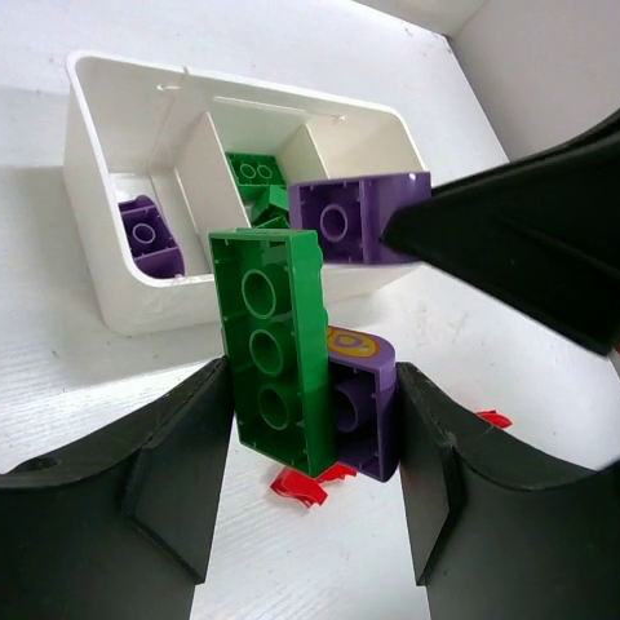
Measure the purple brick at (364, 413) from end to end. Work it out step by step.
True size ≈ 3.8 cm
Endpoints: (360, 332), (368, 474)
Apparent size = √((368 − 360)² + (474 − 332)²) = 142 px
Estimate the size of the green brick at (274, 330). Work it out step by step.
True size ≈ 6.3 cm
Endpoints: (263, 229), (291, 465)
Apparent size = √((291 − 263)² + (465 − 229)²) = 238 px
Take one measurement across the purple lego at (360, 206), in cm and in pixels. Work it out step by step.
True size ≈ 2.9 cm
Endpoints: (358, 177), (364, 262)
Apparent size = √((364 − 358)² + (262 − 177)²) = 85 px
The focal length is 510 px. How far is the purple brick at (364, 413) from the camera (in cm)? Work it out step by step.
Depth = focal length × true size / apparent size = 510 × 3.8 / 142 = 13.6 cm
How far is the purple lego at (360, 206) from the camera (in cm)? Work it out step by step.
Depth = focal length × true size / apparent size = 510 × 2.9 / 85 = 17.4 cm
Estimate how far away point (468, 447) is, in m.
0.084
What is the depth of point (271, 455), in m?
0.139
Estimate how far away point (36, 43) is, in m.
0.359
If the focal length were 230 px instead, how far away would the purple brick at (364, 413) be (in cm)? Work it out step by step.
Depth = focal length × true size / apparent size = 230 × 3.8 / 142 = 6.2 cm
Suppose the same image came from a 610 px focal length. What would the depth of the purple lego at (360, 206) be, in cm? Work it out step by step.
Depth = focal length × true size / apparent size = 610 × 2.9 / 85 = 20.8 cm
